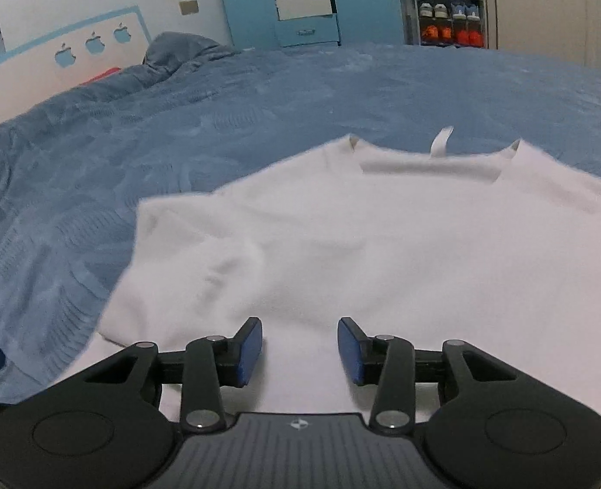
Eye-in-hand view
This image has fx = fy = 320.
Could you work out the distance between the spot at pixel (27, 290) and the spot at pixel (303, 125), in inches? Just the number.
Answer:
16.3
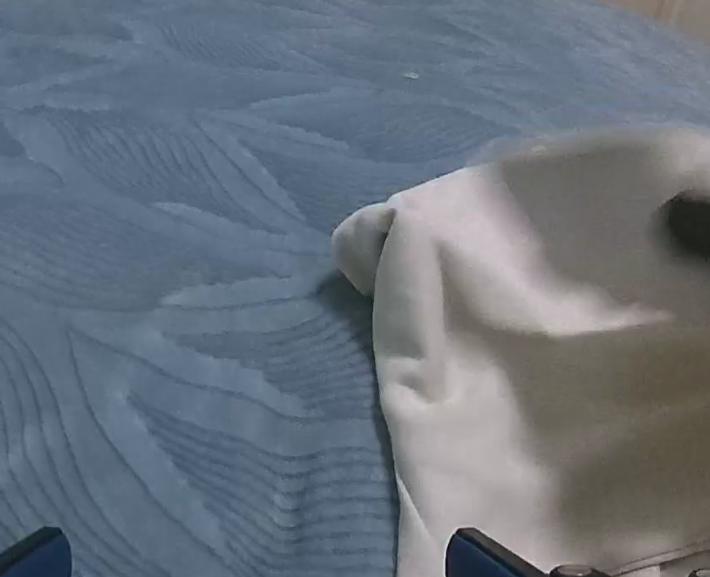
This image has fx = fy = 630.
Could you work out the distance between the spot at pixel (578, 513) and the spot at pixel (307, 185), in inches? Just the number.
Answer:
8.1
